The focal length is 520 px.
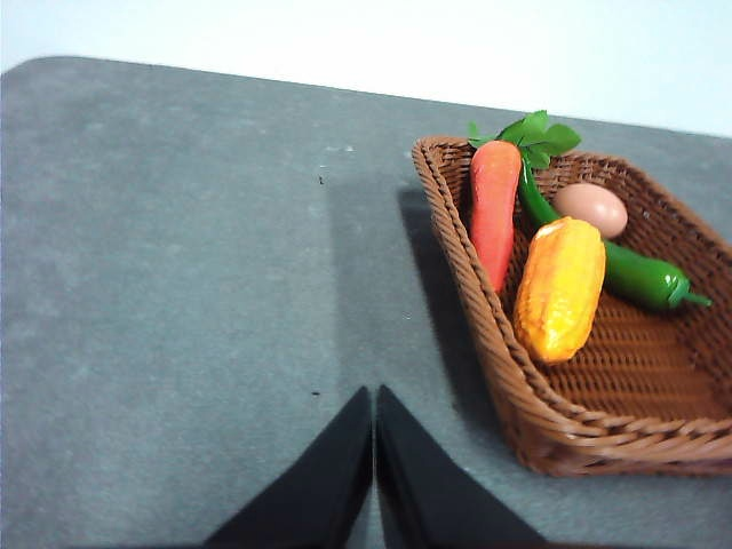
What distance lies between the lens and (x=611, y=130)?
73.1 centimetres

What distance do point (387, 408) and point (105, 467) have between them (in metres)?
0.175

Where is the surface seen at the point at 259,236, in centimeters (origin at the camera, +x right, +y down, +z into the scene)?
(-8.6, -2.9, 38.7)

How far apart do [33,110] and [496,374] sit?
0.520 metres

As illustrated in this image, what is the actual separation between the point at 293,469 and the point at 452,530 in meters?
0.028

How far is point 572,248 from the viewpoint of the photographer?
0.317 meters

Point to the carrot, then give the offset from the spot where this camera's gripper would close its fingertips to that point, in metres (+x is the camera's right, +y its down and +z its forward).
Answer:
(494, 208), offset (0.084, -0.077, 0.243)

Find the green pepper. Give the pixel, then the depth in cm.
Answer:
(641,276), 34.5 cm

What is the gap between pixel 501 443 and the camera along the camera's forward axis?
0.266 meters

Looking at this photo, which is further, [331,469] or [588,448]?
[588,448]

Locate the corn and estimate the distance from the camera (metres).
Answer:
[559,289], 0.283 metres

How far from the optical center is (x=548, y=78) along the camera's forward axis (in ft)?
2.377

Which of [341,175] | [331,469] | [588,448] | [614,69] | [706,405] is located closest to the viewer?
[331,469]

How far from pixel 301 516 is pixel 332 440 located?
0.022m

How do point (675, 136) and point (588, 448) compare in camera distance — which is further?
point (675, 136)

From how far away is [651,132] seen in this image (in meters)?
0.755

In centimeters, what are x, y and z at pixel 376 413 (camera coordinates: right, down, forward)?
(0.0, 3.0, 11.1)

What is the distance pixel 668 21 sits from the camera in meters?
0.689

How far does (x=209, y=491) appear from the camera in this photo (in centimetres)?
22.3

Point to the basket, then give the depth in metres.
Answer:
(595, 427), 0.199 metres

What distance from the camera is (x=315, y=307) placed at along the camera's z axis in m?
0.330
